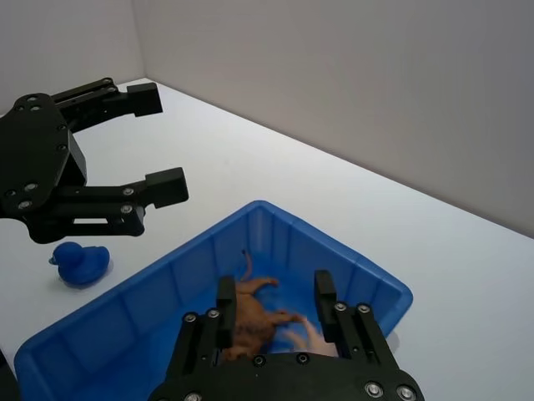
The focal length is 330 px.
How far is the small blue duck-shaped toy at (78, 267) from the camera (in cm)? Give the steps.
Physical size ≈ 4.2 cm
Opposite edges: (76, 286), (81, 246)
Apparent size = sqrt((81 - 76)^2 + (286 - 246)^2) = 40 px
Depth = focal length * physical size / apparent size = 330 * 4.2 / 40 = 34.6 cm
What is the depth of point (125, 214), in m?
0.153
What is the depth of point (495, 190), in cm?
42.2
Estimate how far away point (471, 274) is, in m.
0.367
